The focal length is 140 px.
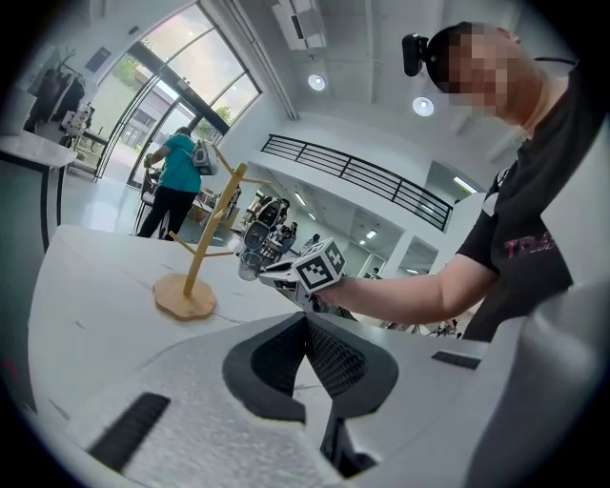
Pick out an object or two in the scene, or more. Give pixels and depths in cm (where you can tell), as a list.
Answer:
- cup (250, 262)
- mug tree (196, 257): 27.3 cm

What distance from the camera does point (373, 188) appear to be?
334.1 cm

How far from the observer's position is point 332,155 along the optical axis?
371.0 cm

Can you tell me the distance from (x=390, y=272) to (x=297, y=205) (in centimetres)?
394.4

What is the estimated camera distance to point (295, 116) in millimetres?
4202

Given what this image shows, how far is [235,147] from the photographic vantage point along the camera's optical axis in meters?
3.68

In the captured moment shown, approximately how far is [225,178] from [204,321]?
487.3cm

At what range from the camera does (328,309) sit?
310mm

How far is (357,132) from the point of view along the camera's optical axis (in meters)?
3.49

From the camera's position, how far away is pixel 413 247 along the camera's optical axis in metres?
3.12

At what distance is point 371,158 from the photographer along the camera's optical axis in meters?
3.37

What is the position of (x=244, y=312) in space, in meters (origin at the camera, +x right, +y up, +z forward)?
(-0.176, -0.204, 0.374)

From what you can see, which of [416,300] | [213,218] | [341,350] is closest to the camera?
[341,350]

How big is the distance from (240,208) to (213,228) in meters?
5.25

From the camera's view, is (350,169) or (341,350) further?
(350,169)

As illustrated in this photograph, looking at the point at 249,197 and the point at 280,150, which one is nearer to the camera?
the point at 280,150

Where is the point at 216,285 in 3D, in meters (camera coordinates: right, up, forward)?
(-0.281, -0.139, 0.404)

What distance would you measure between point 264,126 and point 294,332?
5.70 m
